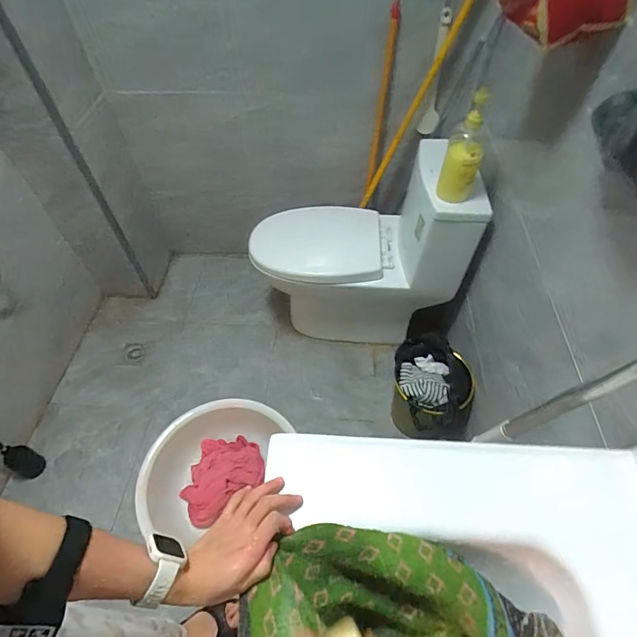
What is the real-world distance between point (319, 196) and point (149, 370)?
0.936 m

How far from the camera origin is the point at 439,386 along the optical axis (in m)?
1.192

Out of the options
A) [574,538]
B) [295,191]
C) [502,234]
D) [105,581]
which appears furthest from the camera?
[295,191]

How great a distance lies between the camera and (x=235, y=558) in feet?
1.406

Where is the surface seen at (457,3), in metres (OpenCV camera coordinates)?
(0.378, -0.858, 1.099)

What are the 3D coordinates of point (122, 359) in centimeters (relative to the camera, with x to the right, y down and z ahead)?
(-75.5, 15.6, 155.7)

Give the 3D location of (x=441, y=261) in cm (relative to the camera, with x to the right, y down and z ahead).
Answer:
(36.4, -16.9, 119.5)

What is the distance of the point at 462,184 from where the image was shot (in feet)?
3.316

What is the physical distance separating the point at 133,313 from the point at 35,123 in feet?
2.390

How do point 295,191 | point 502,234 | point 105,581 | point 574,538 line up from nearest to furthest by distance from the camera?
point 105,581 → point 574,538 → point 502,234 → point 295,191

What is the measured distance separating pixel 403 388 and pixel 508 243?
0.505 meters

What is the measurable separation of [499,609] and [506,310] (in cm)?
74.7

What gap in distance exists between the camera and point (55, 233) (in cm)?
137.2

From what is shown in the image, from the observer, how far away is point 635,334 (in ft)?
1.837

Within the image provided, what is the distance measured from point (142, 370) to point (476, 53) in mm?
1517

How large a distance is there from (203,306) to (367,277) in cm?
75.0

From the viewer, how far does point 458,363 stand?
3.841 feet

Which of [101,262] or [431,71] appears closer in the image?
[431,71]

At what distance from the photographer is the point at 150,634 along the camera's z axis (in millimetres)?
697

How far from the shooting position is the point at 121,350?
1583 mm

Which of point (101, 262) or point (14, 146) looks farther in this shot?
point (101, 262)

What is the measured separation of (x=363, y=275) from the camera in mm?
1251

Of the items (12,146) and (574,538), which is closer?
(574,538)
